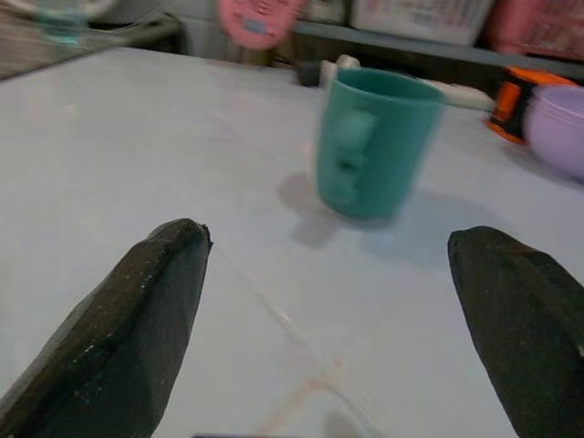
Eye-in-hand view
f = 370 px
is there a mug here
Reply YES or NO.
YES

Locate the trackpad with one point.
not found

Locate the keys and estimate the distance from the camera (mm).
not in the image

distance from camera to the spot at pixel <382, 418>?
153 millimetres

Which is nearer to us in this shot, the purple bowl or the spot at pixel <228, 265>?
the spot at pixel <228, 265>

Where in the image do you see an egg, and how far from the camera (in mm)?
no egg in this image

